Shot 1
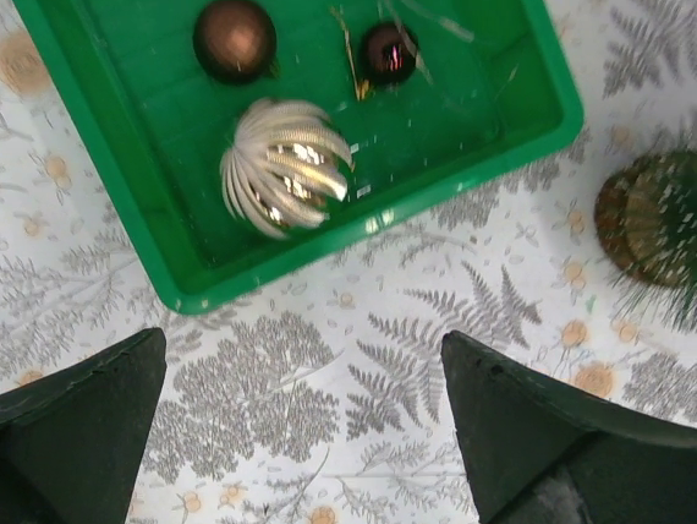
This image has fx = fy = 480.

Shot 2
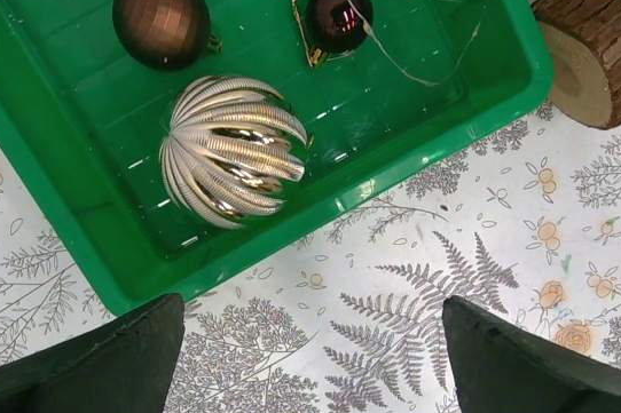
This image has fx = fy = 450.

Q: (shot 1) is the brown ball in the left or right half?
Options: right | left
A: left
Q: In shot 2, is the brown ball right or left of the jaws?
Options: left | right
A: left
